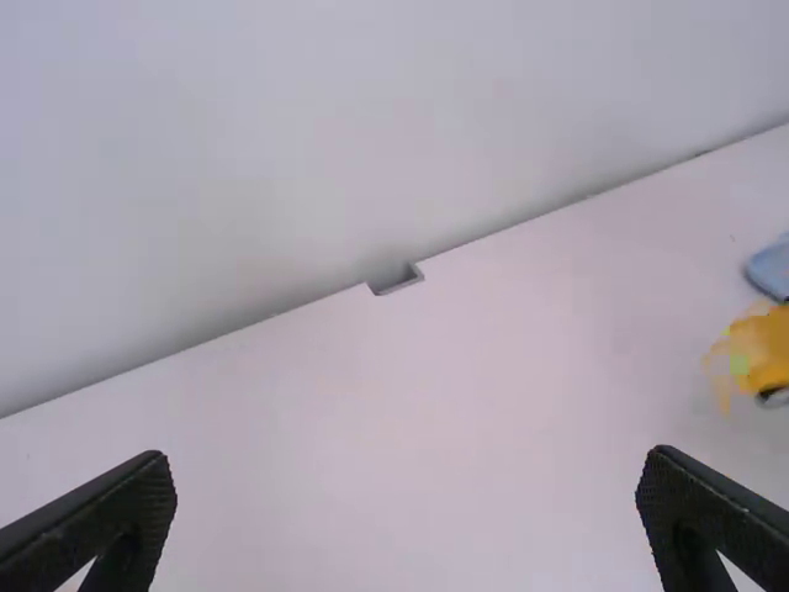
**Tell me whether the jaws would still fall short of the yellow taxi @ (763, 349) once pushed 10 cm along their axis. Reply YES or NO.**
YES.

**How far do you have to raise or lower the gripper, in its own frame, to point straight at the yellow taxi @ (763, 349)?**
10.0 cm down.

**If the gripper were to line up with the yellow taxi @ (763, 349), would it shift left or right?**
Right.

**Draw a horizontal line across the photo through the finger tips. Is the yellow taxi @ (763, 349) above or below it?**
Above.

